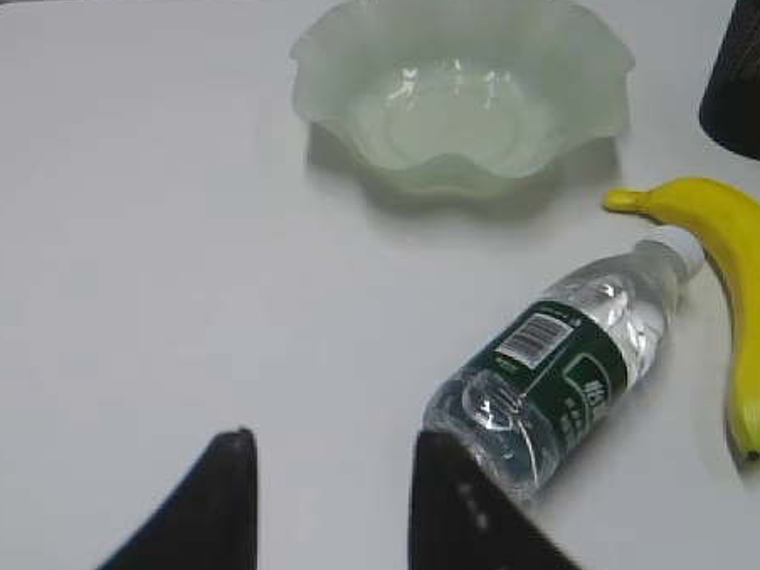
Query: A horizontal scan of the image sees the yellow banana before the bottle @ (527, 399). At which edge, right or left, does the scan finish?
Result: left
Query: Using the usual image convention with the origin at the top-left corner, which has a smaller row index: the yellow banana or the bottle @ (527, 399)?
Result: the yellow banana
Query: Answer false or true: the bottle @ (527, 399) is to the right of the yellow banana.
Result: false
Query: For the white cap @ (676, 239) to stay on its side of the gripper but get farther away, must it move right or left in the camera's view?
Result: right
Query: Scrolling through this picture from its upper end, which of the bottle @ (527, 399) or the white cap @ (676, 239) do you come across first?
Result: the white cap
